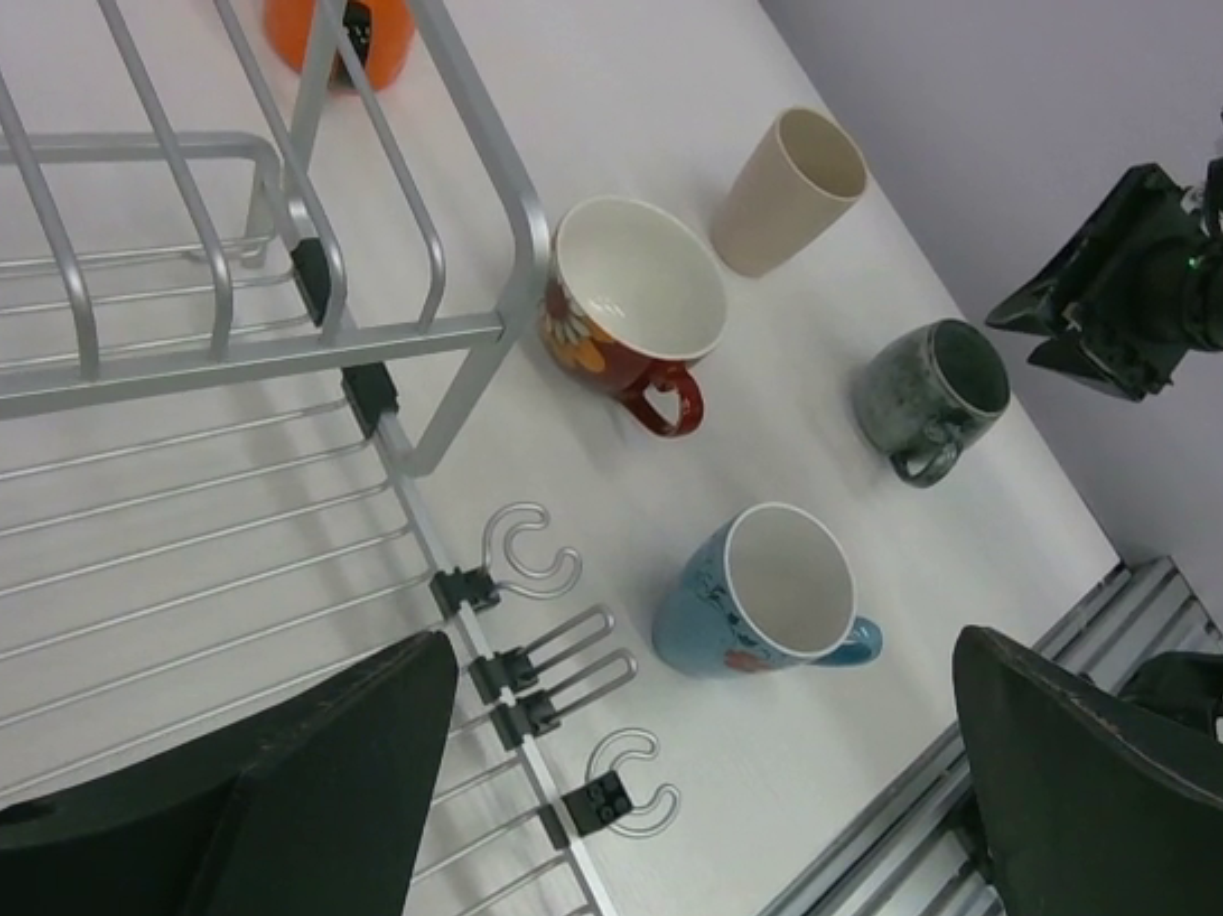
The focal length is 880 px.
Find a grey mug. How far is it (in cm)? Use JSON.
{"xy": [935, 390], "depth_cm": 59.7}
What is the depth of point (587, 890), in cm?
36.5
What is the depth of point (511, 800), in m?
0.432
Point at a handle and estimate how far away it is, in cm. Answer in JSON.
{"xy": [859, 648], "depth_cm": 47.6}
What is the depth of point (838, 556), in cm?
46.5
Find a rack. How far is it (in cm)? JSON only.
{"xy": [182, 558], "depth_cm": 39.6}
